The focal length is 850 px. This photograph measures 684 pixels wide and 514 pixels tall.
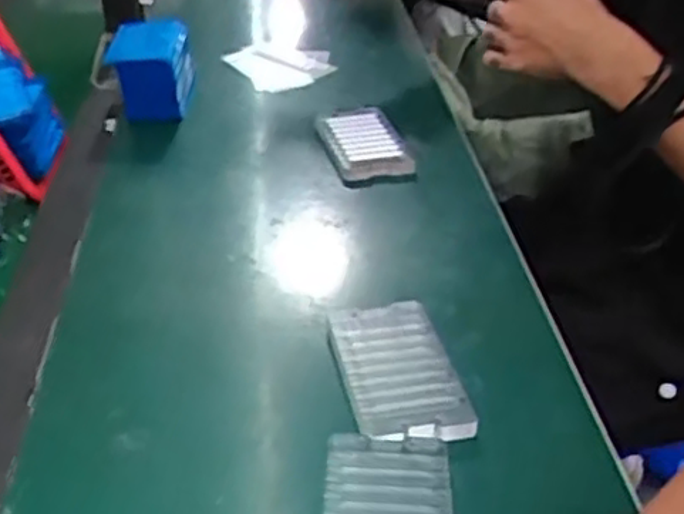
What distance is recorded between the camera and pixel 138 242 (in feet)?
2.249

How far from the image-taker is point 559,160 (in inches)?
46.69

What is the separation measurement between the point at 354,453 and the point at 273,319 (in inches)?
5.77

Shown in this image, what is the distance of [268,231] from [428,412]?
252mm

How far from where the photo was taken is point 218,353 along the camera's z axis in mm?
584

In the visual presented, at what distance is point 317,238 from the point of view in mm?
680

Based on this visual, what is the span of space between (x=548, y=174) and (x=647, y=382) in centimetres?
38.1

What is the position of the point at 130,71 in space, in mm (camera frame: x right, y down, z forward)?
(-220, -192, 877)

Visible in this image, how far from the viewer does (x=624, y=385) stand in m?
0.872

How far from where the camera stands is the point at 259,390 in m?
0.562

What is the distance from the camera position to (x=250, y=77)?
3.381 feet

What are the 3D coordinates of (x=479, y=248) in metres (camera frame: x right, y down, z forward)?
(0.111, -0.007, 0.689)

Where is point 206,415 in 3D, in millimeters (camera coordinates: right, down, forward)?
(-86, 100, 538)

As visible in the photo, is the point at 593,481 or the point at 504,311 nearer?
the point at 593,481

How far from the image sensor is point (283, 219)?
0.726 metres

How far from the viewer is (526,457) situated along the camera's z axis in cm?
51.2

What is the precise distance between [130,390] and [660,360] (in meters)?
0.540

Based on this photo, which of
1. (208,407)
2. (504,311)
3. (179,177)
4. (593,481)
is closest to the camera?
(593,481)

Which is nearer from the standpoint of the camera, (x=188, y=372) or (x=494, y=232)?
(x=188, y=372)

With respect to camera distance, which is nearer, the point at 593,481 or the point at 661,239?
the point at 593,481

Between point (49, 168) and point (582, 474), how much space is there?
519 millimetres

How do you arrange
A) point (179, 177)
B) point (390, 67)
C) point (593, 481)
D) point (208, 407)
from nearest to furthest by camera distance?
point (593, 481) < point (208, 407) < point (179, 177) < point (390, 67)

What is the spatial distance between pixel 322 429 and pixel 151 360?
5.33 inches
